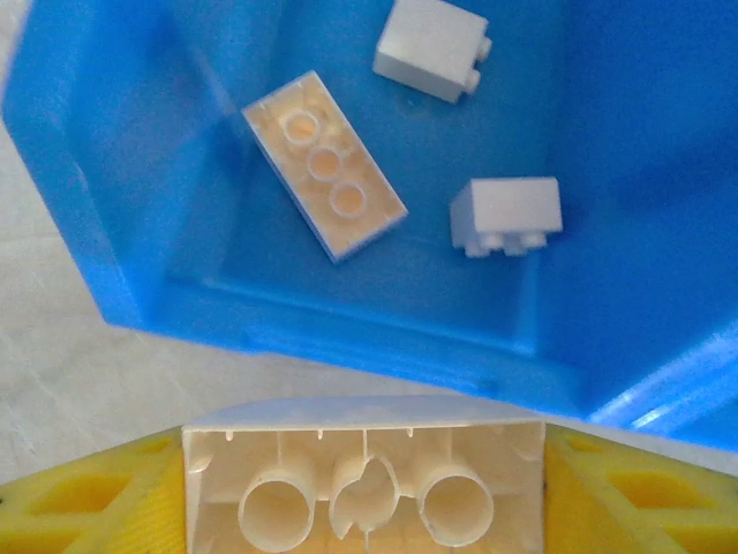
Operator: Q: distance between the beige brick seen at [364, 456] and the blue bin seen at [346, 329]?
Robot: Looks like 5 cm.
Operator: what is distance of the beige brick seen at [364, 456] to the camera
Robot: 8 cm.
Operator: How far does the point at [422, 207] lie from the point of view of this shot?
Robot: It's 19 cm away.
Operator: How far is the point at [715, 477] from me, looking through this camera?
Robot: That's 7 cm.
